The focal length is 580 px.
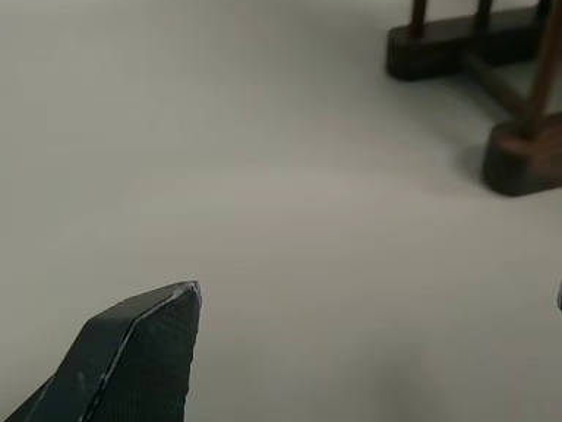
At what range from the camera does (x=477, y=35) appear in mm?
281

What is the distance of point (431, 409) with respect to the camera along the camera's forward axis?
0.134 m

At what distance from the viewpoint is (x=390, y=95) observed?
0.885ft

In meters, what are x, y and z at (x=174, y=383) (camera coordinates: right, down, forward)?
(-0.016, 0.026, 0.088)

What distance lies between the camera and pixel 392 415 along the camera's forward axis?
0.134 m

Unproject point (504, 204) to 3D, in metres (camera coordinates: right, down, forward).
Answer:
(0.082, -0.003, 0.208)

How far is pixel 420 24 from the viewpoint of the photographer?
277 mm

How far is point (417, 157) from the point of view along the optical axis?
23.2 centimetres

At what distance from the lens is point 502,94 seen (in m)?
0.253

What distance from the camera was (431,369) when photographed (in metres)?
0.144

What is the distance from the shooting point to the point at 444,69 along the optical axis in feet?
0.923

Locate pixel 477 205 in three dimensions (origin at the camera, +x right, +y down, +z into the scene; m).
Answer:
(0.072, -0.002, 0.208)
